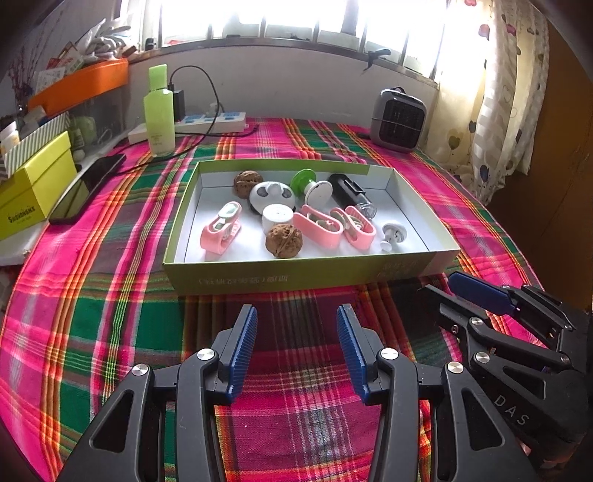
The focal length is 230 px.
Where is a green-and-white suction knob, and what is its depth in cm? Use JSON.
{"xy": [315, 191], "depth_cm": 21.2}
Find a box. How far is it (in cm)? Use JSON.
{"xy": [365, 268], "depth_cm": 15.7}
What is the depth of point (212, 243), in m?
0.17
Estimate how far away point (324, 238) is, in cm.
18.8
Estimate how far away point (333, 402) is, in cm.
11.4
